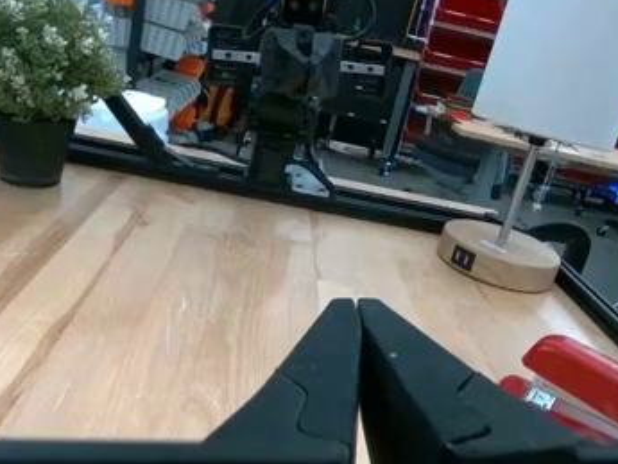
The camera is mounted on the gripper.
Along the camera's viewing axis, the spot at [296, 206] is 76.0 cm out.
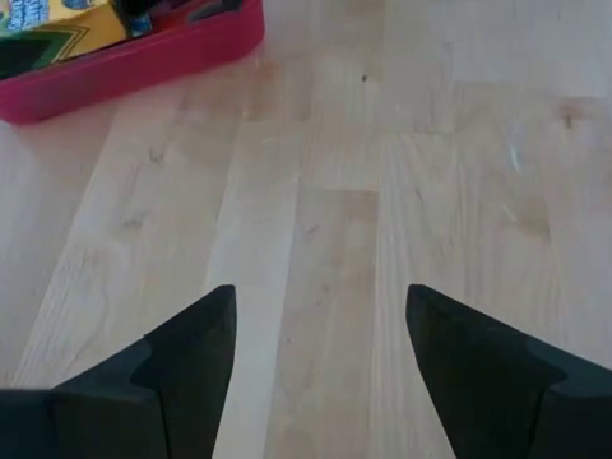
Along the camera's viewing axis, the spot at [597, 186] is 24.0 cm out.
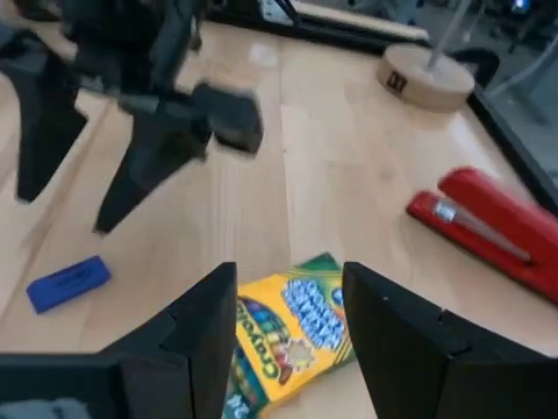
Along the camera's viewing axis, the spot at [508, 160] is 50.2 cm out.
